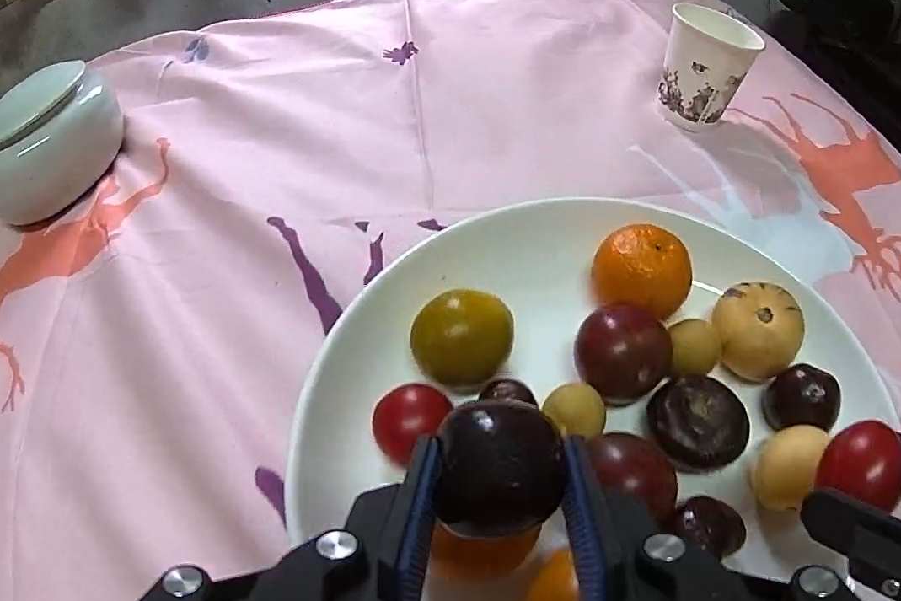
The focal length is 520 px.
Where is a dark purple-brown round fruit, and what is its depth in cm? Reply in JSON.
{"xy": [500, 483], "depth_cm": 10.6}
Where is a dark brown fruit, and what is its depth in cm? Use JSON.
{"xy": [804, 395], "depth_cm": 19.2}
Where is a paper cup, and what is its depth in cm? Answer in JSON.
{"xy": [710, 50], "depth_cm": 29.8}
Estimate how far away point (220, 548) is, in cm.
16.8
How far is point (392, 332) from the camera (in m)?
0.21
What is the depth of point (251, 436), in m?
0.19
